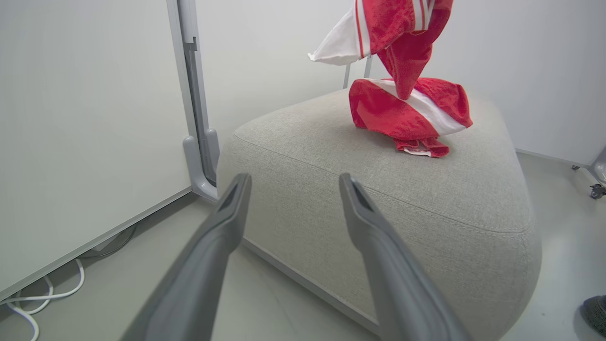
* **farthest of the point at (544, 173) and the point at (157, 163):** The point at (544, 173)
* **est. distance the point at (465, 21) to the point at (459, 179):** 113.8 centimeters
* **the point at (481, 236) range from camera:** 25.9 centimeters
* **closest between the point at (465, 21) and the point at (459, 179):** The point at (459, 179)
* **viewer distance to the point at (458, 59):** 111.5 centimeters
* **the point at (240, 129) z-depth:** 48.8 centimeters
